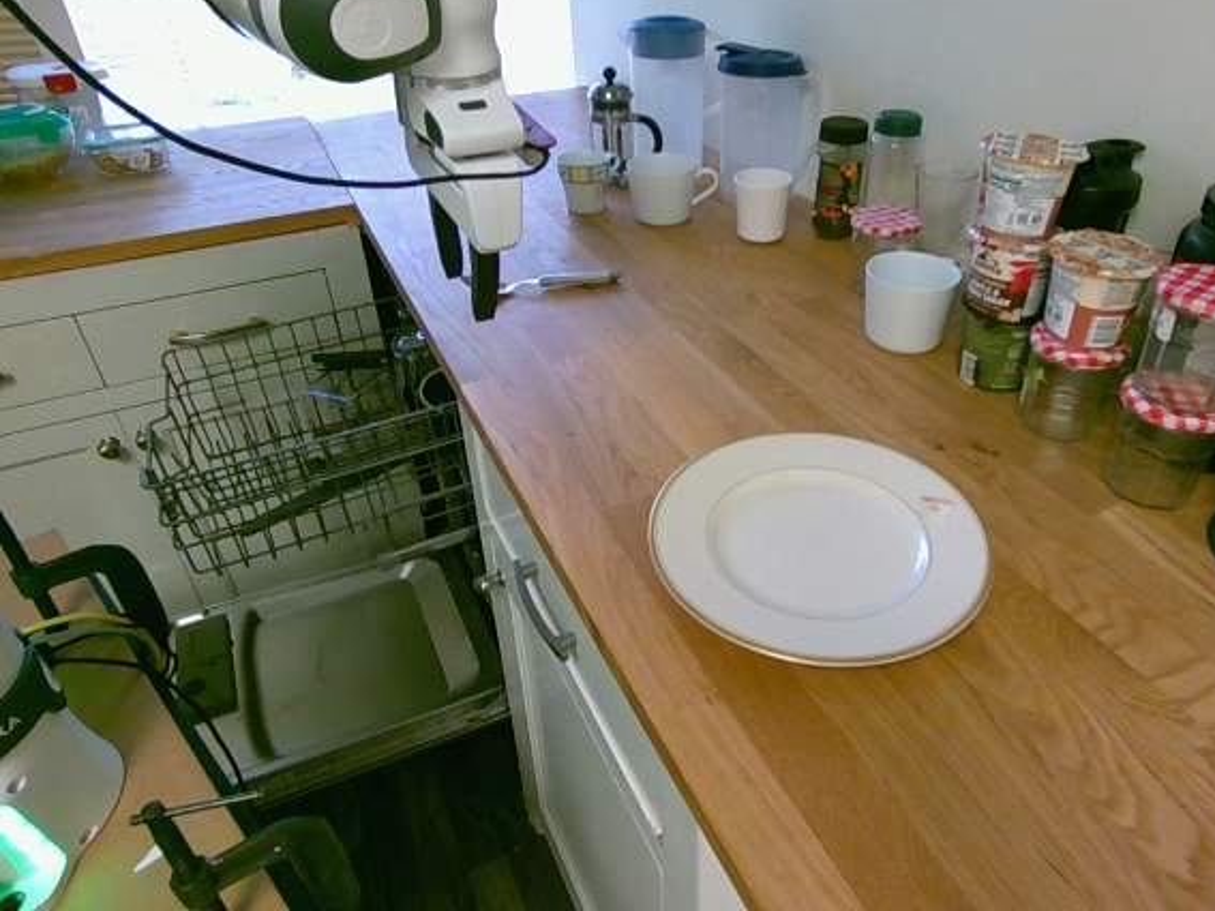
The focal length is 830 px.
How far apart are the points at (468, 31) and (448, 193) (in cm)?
13.5
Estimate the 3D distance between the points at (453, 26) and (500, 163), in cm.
10.1
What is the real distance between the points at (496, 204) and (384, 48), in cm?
13.3
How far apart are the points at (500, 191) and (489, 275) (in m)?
0.103
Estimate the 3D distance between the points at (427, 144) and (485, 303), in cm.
14.4
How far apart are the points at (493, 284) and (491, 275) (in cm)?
1.0
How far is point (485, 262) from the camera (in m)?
0.718
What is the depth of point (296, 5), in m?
0.530
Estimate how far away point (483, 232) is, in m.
0.655
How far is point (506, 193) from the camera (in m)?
0.650
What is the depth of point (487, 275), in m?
0.729
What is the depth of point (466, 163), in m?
0.633
